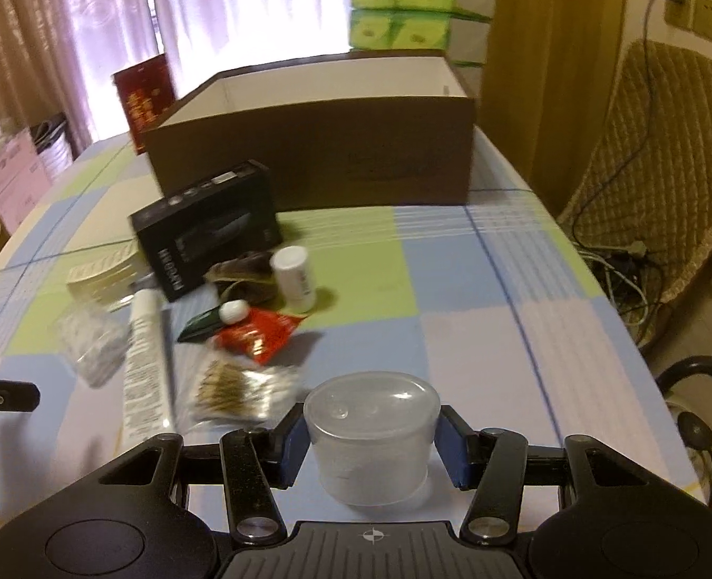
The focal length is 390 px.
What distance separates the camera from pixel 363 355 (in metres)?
0.27

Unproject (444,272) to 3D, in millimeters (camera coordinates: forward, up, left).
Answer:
(323, 15, -74)

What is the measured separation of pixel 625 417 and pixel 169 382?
0.32 meters

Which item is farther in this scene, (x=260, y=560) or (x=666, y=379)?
(x=666, y=379)

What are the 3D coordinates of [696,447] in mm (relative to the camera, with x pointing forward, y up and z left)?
(290, -169, -382)

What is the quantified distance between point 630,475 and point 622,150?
0.87 metres

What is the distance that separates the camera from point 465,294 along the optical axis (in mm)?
302

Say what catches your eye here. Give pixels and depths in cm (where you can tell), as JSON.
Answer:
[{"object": "checked tablecloth", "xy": [469, 281], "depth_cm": 31.2}, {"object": "large open brown box", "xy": [321, 160], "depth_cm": 36.2}, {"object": "padded chair", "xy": [690, 192], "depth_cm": 50.6}, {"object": "clear plastic cup", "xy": [374, 403]}]

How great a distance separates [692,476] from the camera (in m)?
0.17

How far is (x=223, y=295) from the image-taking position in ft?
0.94

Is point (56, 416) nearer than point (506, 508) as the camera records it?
No

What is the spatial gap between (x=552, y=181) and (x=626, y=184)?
0.26 metres

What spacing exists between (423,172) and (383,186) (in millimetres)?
42

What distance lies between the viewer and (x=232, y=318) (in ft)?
0.83

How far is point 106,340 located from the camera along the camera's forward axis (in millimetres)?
277

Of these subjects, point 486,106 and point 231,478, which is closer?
point 231,478

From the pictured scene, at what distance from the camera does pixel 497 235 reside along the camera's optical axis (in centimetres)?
35.4

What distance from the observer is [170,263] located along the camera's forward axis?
301mm
